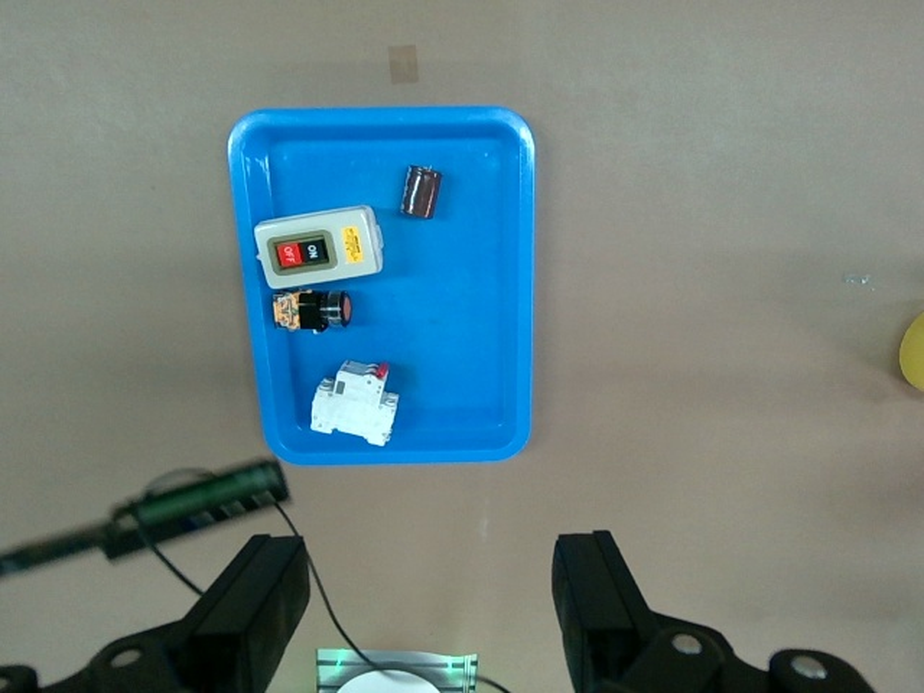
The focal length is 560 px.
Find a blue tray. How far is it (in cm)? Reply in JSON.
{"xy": [443, 314], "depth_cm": 54.8}
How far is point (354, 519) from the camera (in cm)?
61.5
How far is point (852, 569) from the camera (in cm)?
64.8
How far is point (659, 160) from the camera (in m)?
0.509
